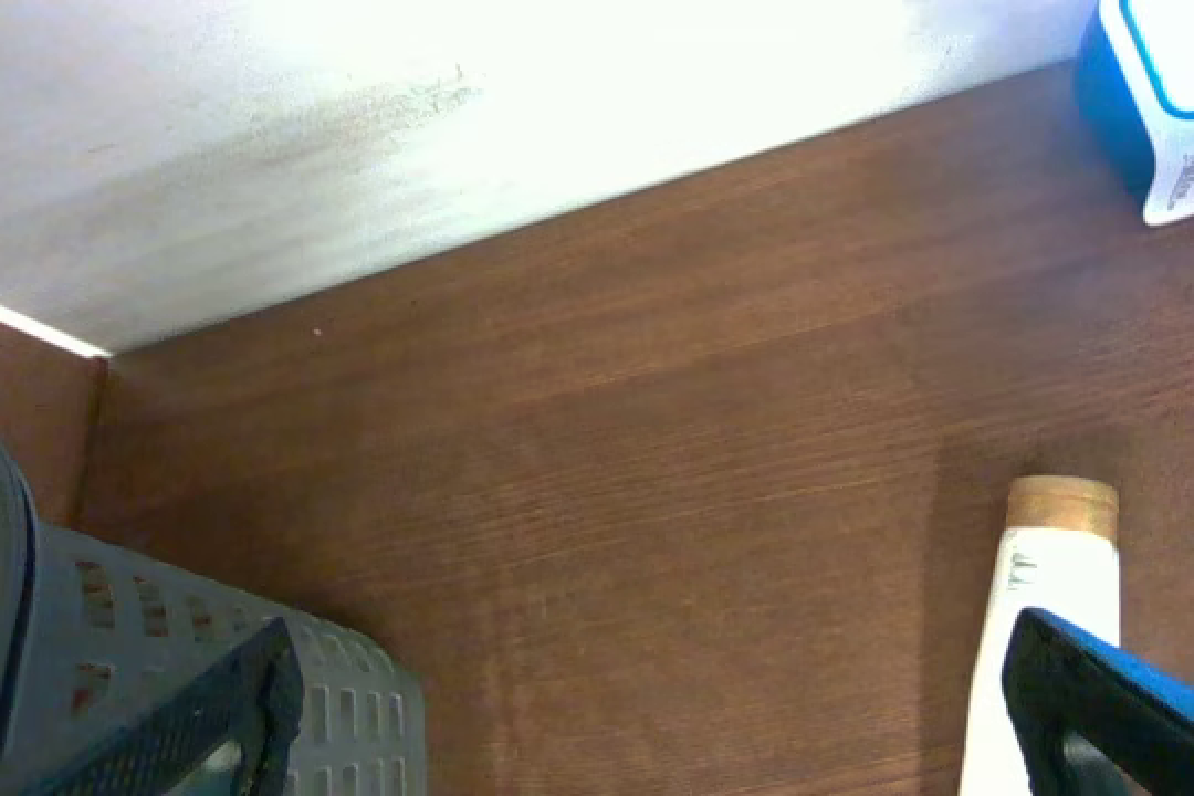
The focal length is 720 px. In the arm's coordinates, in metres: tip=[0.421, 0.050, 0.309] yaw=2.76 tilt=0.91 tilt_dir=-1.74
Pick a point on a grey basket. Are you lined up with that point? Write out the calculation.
Grey basket: pixel (120, 618)
Where the gripper would land if lowered straight down: (813, 707)
Gap right in the image: about -0.201 m
Gap up in the image: about 0.022 m
Image right, in the arm's axes = (cos(yaw), sin(yaw)) = (cos(2.76), sin(2.76)) = (-0.928, 0.372)
Image up, in the arm's axes = (-sin(yaw), cos(yaw)) = (-0.372, -0.928)
Move = gap right * image right + gap up * image up = -0.201 * (-0.928, 0.372) + 0.022 * (-0.372, -0.928) = (0.178, -0.095) m
Target = tip + move = (0.421, 0.050) + (0.178, -0.095) = (0.599, -0.045) m
Length of the move = sqrt(0.178^2 + (-0.095)^2) = 0.202 m
Lined up (within 0.02 m)? 0.202 >= 0.02, so no
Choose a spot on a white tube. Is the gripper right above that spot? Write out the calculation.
White tube: pixel (1055, 571)
Where the gripper would land if lowered straight down: (813, 707)
Gap right in the image: about 0.118 m
Gap up in the image: about 0.057 m
Image right, in the arm's axes = (cos(yaw), sin(yaw)) = (cos(2.76), sin(2.76)) = (-0.928, 0.372)
Image up, in the arm's axes = (-sin(yaw), cos(yaw)) = (-0.372, -0.928)
Move = gap right * image right + gap up * image up = 0.118 * (-0.928, 0.372) + 0.057 * (-0.372, -0.928) = (-0.131, -0.009) m
Target = tip + move = (0.421, 0.050) + (-0.131, -0.009) = (0.290, 0.041) m
Length of the move = sqrt((-0.131)^2 + (-0.009)^2) = 0.131 m
Lined up (within 0.02 m)? 0.131 >= 0.02, so no
